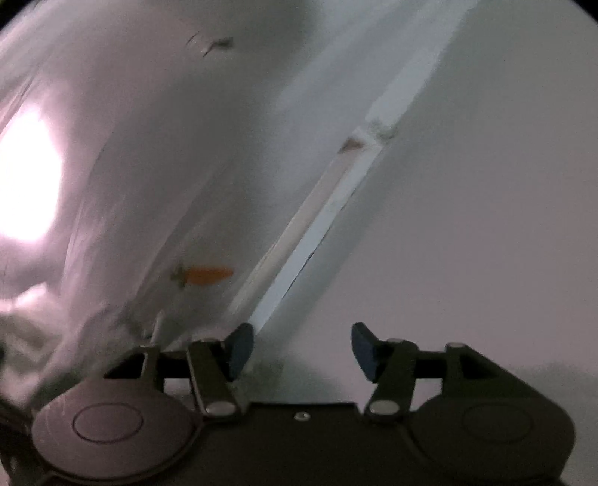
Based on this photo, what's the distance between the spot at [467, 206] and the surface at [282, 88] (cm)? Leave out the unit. 22.8
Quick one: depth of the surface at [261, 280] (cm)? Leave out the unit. 33.2
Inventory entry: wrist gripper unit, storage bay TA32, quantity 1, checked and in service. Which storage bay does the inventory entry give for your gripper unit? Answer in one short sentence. The storage bay is TA32.
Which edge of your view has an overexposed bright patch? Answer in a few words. The left edge
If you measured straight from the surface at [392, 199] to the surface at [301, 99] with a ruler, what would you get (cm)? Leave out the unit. 15.5
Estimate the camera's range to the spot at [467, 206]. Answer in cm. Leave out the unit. 21.8
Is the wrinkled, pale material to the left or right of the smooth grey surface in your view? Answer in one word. Left
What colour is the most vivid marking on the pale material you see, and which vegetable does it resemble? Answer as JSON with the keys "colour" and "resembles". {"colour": "orange", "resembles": "carrot"}
